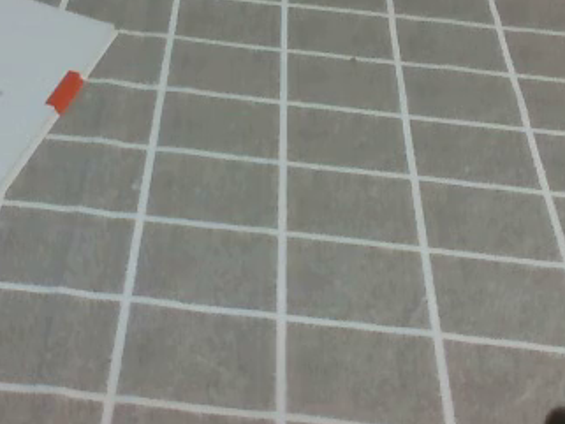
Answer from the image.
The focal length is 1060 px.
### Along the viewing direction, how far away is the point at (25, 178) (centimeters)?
37.1 cm

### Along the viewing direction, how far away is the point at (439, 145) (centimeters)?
42.5 cm

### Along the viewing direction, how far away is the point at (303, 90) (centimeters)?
43.9 cm

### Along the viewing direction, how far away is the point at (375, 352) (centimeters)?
33.6 cm

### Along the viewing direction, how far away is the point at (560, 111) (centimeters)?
45.6 cm

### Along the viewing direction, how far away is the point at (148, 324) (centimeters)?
32.9 cm

